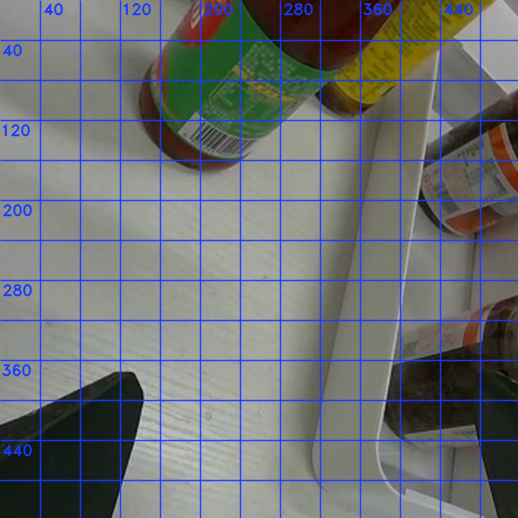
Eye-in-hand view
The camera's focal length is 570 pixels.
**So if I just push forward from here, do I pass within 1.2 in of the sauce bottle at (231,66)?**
no

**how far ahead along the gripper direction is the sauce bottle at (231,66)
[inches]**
~4.3 in

